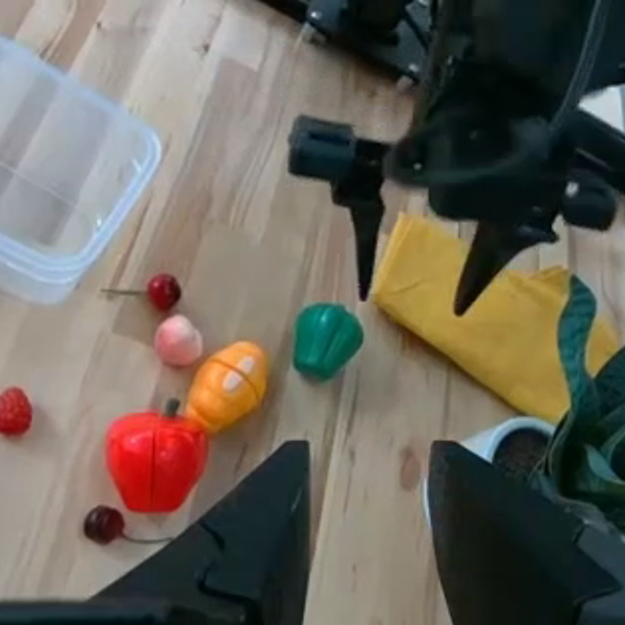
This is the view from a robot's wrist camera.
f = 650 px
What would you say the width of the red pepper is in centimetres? 5.5 cm
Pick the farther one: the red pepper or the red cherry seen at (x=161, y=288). The red cherry
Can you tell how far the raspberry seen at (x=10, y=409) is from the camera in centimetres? 36.3 cm
